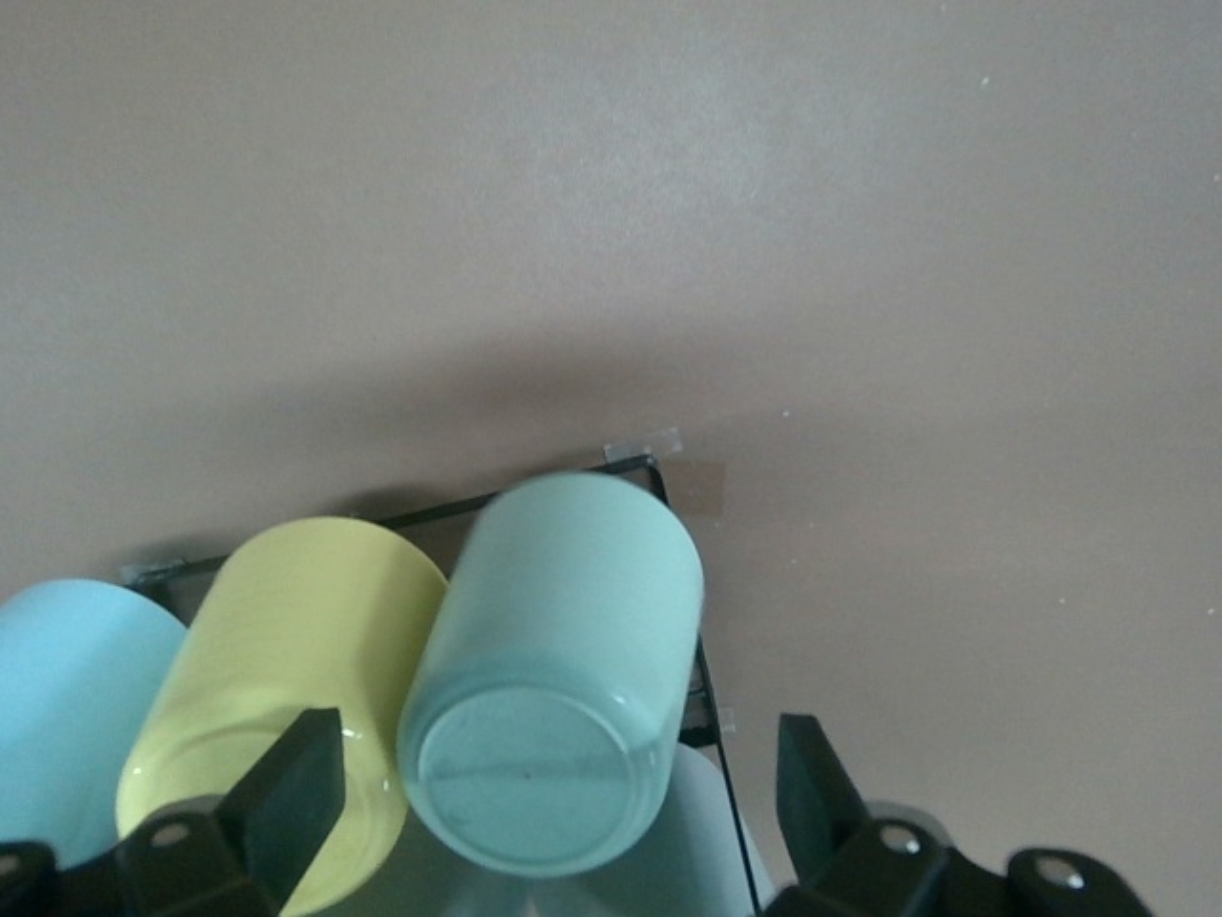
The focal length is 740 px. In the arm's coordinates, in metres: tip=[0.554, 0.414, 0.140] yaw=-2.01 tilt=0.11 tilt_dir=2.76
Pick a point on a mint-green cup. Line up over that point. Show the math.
Mint-green cup: pixel (554, 698)
Going straight down, the gripper lands at: (567, 730)
Gap right in the image: about -0.002 m
Gap up in the image: about 0.012 m
Image right, in the arm's axes = (cos(yaw), sin(yaw)) = (cos(-2.01), sin(-2.01)) = (-0.425, -0.905)
Image up, in the arm's axes = (-sin(yaw), cos(yaw)) = (0.905, -0.425)
Move = gap right * image right + gap up * image up = -0.002 * (-0.425, -0.905) + 0.012 * (0.905, -0.425) = (0.012, -0.003) m
Target = tip + move = (0.554, 0.414) + (0.012, -0.003) = (0.566, 0.411) m
Length of the move = sqrt(0.012^2 + (-0.003)^2) = 0.012 m
Lined up before moving (within 0.02 m)? 0.012 < 0.02, so yes
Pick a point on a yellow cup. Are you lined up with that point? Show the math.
Yellow cup: pixel (287, 671)
Going straight down, the gripper lands at: (567, 730)
Gap right in the image: about -0.064 m
Gap up in the image: about 0.011 m
Image right, in the arm's axes = (cos(yaw), sin(yaw)) = (cos(-2.01), sin(-2.01)) = (-0.425, -0.905)
Image up, in the arm's axes = (-sin(yaw), cos(yaw)) = (0.905, -0.425)
Move = gap right * image right + gap up * image up = -0.064 * (-0.425, -0.905) + 0.011 * (0.905, -0.425) = (0.037, 0.053) m
Target = tip + move = (0.554, 0.414) + (0.037, 0.053) = (0.591, 0.467) m
Length of the move = sqrt(0.037^2 + 0.053^2) = 0.065 m
Lined up (within 0.02 m)? 0.065 >= 0.02, so no
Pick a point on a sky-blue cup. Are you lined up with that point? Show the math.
Sky-blue cup: pixel (67, 698)
Going straight down, the gripper lands at: (567, 730)
Gap right in the image: about -0.128 m
Gap up in the image: about -0.004 m
Image right, in the arm's axes = (cos(yaw), sin(yaw)) = (cos(-2.01), sin(-2.01)) = (-0.425, -0.905)
Image up, in the arm's axes = (-sin(yaw), cos(yaw)) = (0.905, -0.425)
Move = gap right * image right + gap up * image up = -0.128 * (-0.425, -0.905) + (-0.004) * (0.905, -0.425) = (0.051, 0.118) m
Target = tip + move = (0.554, 0.414) + (0.051, 0.118) = (0.605, 0.532) m
Length of the move = sqrt(0.051^2 + 0.118^2) = 0.129 m
Lined up (within 0.02 m)? 0.129 >= 0.02, so no
